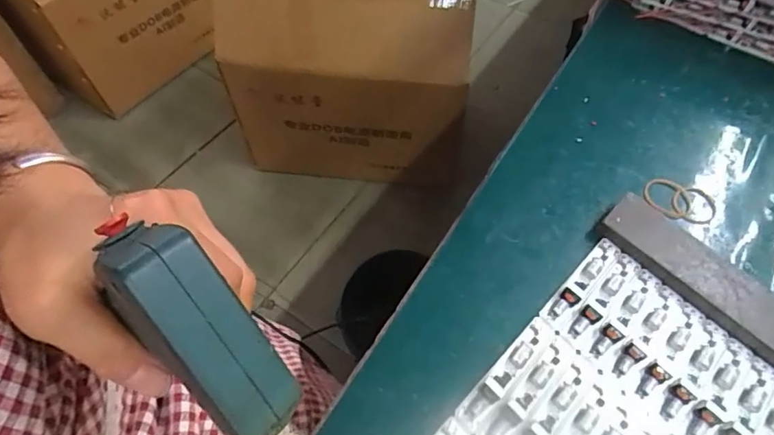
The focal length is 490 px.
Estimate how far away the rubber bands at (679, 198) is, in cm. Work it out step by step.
Opposite edges: (642, 190), (716, 212)
True size ~ 5.4 cm
Size in the image = sqrt((716 - 642)**2 + (212 - 190)**2) = 77 px
Distance = focal length * true size / size in the image = 490 * 5.4 / 77 = 34.4 cm
